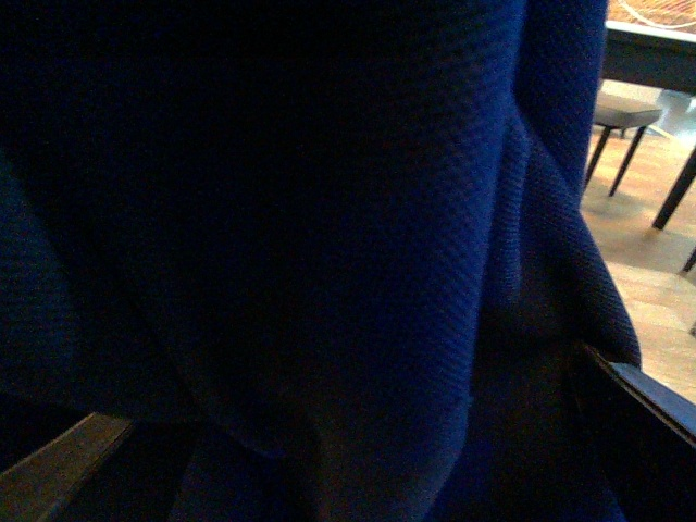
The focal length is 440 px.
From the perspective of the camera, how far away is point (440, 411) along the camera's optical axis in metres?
0.063

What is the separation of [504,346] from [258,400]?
0.051 metres

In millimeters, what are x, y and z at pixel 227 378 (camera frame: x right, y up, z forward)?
(-19, -18, 70)

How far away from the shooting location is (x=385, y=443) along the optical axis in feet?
0.214

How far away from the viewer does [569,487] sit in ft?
0.305

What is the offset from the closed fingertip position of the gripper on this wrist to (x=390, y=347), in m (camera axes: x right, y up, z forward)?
(-0.003, 0.010, -0.042)

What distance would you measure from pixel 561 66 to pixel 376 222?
0.045 metres

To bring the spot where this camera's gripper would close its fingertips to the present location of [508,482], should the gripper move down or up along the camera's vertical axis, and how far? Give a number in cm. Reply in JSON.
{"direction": "down", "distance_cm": 2.7}

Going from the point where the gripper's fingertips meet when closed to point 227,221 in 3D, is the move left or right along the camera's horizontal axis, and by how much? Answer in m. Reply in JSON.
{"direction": "left", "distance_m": 0.025}

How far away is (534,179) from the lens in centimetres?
7.7

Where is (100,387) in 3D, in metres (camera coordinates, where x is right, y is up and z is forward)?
(-0.038, -0.018, 0.066)

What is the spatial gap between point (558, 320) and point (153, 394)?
79 millimetres

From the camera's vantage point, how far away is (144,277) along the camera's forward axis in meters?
0.061

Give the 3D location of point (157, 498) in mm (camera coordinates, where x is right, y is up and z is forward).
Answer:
(-35, -42, 78)

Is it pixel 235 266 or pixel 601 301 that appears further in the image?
pixel 601 301

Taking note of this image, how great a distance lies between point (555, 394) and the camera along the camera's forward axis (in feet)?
0.307

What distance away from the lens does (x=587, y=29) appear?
0.069m

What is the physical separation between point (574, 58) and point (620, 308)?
51mm

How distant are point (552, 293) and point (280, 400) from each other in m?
0.058

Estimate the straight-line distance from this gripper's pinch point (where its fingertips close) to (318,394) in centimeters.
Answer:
3.8

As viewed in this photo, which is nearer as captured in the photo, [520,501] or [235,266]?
[235,266]

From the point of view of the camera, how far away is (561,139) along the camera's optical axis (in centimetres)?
7.6

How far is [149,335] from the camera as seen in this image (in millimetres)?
67

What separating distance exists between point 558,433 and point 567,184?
2.14 inches

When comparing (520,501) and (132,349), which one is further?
(520,501)
